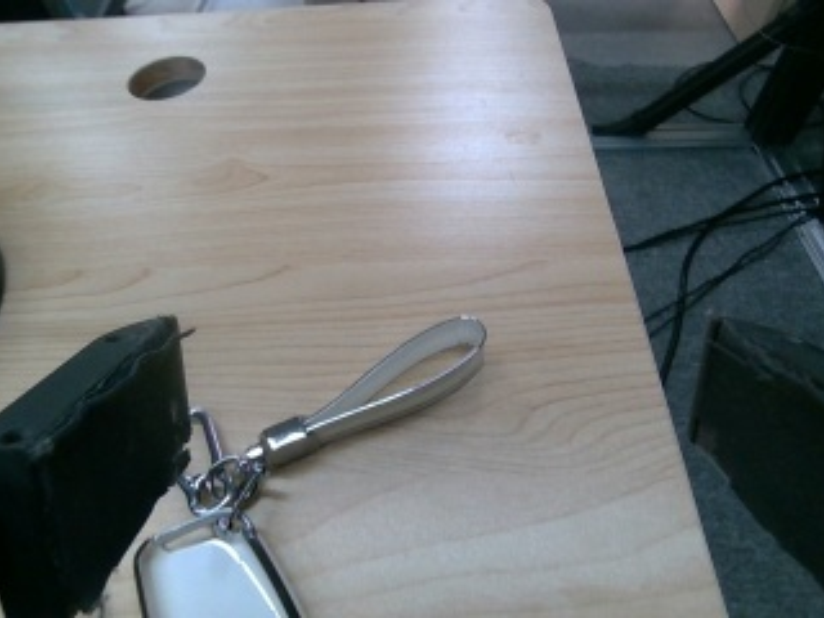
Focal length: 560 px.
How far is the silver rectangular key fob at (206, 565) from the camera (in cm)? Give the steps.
Physical size: about 4.3 cm
Edge pixels: (137, 565), (274, 565)
Apparent size = 274 - 137 = 137 px
Distance = focal length * physical size / apparent size = 560 * 4.3 / 137 = 17.6 cm
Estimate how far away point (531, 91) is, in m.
0.32
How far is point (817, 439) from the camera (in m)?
0.07
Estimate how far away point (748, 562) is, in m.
0.75
